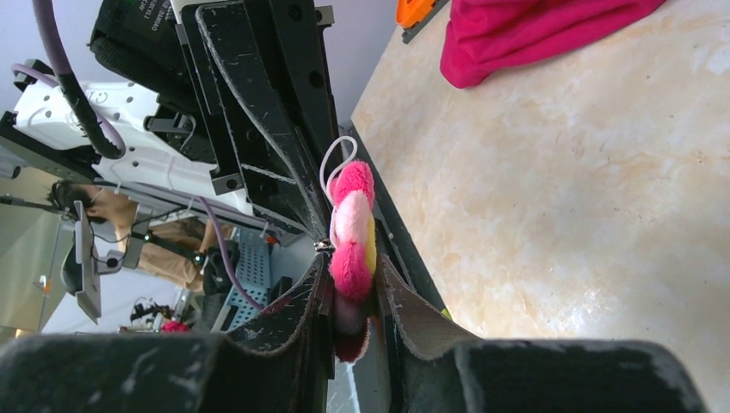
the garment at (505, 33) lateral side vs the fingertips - Right
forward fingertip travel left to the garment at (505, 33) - 25.4 centimeters
